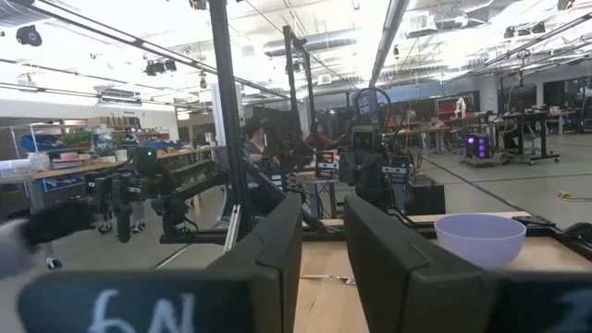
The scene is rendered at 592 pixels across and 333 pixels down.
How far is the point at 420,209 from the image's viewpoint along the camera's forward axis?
2.253 metres

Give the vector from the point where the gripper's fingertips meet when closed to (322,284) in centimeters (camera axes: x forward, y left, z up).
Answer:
(46.3, -3.8, -20.7)

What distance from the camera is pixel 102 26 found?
322.8cm

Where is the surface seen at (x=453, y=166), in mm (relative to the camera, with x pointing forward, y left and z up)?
(4827, -2514, -22)

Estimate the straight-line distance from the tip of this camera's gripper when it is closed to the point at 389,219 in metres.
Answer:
0.027

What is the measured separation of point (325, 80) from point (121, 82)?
10.553 ft

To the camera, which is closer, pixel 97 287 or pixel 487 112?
pixel 97 287

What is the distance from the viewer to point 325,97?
4827 mm

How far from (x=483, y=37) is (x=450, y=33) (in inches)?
21.89

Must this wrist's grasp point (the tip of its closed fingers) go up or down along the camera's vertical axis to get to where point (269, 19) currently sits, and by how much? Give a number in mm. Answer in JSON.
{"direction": "up", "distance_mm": 1934}

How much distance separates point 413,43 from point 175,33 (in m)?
3.603

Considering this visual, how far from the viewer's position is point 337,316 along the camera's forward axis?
46.6 cm

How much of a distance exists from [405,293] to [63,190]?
3.882m

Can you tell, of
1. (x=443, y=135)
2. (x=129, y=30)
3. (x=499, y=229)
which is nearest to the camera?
(x=499, y=229)

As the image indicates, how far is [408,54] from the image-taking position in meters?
4.886

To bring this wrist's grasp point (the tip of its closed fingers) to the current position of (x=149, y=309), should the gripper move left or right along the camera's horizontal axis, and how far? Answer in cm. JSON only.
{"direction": "left", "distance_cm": 2.7}

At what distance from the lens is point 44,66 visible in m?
4.155

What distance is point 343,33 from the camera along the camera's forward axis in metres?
4.594

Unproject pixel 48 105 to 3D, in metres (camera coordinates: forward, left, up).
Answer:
(4.253, 3.529, 0.847)

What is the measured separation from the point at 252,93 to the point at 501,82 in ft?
13.618

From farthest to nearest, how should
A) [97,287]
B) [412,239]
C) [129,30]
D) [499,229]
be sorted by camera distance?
[129,30]
[499,229]
[412,239]
[97,287]

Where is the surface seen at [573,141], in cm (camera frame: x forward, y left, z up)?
(513.5, -474.9, 40.3)

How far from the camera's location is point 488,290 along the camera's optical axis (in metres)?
0.041

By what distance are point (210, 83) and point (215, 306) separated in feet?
17.441

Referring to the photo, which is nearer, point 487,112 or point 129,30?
point 129,30

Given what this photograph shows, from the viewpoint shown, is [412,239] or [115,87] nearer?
[412,239]

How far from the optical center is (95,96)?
4573 millimetres
